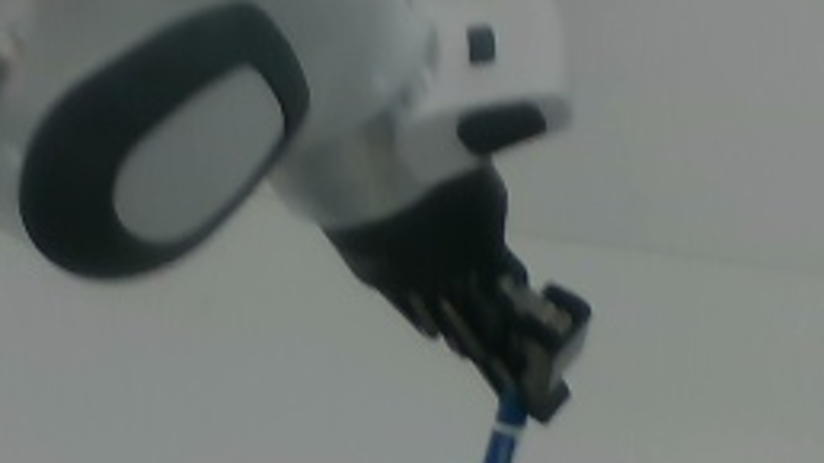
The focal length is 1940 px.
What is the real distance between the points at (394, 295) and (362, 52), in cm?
12.8
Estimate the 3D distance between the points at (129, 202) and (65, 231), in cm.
2.4
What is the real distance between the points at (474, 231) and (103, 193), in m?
0.190
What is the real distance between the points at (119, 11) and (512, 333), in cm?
27.2
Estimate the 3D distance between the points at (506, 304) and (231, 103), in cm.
19.2
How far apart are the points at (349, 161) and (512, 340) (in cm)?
15.5
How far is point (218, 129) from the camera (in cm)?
65.8
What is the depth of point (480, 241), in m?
0.783
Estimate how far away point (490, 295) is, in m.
0.798
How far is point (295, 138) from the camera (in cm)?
71.8
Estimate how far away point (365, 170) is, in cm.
73.1
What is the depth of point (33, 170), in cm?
64.8
